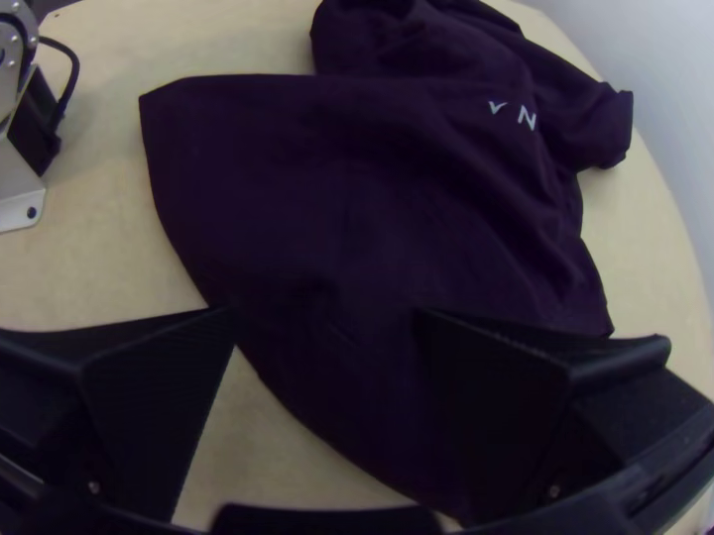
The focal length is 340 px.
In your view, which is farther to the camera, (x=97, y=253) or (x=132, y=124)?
(x=132, y=124)

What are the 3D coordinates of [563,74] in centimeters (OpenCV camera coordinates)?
(18.0, -15.4, 21.5)

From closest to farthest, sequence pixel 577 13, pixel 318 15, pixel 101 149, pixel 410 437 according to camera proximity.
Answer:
pixel 410 437, pixel 101 149, pixel 318 15, pixel 577 13

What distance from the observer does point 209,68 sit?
0.658ft

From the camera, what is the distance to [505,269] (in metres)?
0.143

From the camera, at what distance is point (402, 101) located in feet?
0.443

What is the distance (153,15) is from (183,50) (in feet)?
0.278

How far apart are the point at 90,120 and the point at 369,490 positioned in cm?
28.5

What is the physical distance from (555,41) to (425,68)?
41.5 cm

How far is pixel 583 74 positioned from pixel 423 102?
206 mm

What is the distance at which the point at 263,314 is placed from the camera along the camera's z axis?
14.3 cm

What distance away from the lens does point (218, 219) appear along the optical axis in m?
0.142

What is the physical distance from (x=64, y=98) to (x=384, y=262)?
22.9cm

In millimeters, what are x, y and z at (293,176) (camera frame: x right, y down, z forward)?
(-28, -40, 147)

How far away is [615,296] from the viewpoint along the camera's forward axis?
22.0 cm

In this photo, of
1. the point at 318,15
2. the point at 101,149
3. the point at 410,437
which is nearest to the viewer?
the point at 410,437

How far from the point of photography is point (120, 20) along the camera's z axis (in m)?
0.202

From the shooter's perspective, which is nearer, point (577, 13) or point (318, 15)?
point (318, 15)

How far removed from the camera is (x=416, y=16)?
161mm

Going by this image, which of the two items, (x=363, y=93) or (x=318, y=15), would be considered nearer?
(x=363, y=93)

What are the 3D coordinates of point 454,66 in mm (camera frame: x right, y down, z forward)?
(53, -102, 150)

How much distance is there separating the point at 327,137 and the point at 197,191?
0.217 feet

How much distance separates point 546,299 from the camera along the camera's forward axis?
0.501 ft
